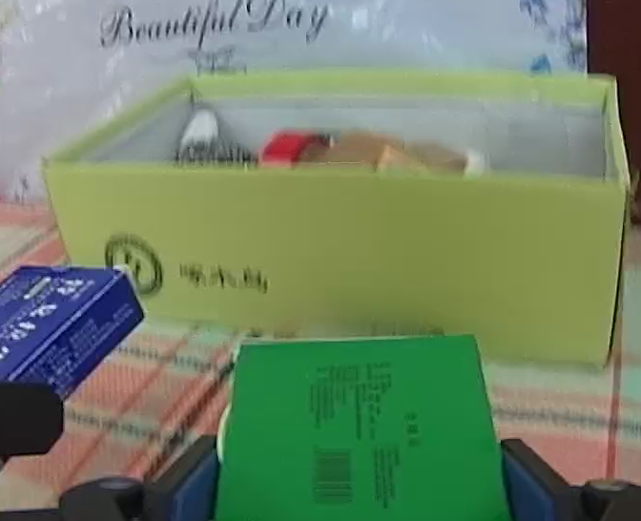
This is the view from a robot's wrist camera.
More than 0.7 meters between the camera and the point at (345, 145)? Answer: No.
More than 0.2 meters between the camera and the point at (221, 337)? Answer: Yes.
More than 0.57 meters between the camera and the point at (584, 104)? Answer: No.
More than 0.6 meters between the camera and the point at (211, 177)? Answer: No.
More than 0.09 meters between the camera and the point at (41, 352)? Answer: Yes.
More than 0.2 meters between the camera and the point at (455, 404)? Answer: No.
